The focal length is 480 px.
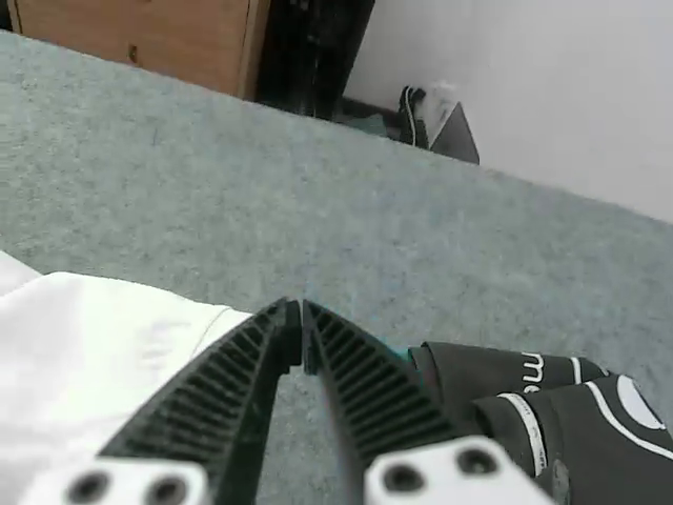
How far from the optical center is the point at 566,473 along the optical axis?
9.81 inches

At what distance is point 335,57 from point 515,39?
21.78 inches

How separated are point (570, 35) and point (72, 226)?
1.18 m

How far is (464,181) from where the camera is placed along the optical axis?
0.47m

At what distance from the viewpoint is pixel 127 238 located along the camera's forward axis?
0.31 metres

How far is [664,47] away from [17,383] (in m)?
1.12

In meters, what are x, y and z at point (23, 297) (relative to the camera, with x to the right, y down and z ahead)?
(-0.167, 0.028, 0.261)

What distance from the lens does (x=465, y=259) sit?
15.34 inches

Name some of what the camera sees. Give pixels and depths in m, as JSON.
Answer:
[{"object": "white wall", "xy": [547, 74], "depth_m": 1.167}]

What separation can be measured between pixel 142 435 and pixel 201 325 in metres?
0.20

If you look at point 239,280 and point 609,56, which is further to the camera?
point 609,56

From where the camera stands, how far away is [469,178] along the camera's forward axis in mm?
473

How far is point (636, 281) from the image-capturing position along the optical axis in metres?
0.44

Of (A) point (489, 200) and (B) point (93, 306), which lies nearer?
(B) point (93, 306)

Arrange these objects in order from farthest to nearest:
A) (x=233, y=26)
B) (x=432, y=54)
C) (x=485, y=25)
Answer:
(x=432, y=54), (x=485, y=25), (x=233, y=26)

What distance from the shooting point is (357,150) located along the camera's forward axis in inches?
17.58

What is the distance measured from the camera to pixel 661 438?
0.28m

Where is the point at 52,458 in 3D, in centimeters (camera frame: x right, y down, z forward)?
(-12.5, 9.6, 21.5)
